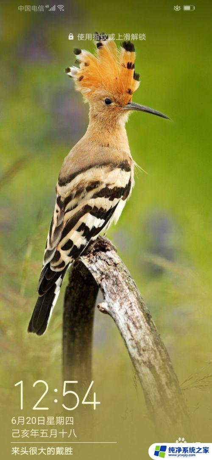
Distance of the wooden branch at (129,329) from the lens (inches)?

25.1 in.

Please identify which of pixel (36,155) and the hoopoe bird is nearest the camera.

The hoopoe bird.

Please tell me the depth of pixel (57,61) as seen from the camera. I need it in inches.

38.7 in.

At what distance from the camera does pixel (173,35) appear (inches)?

35.3 in.

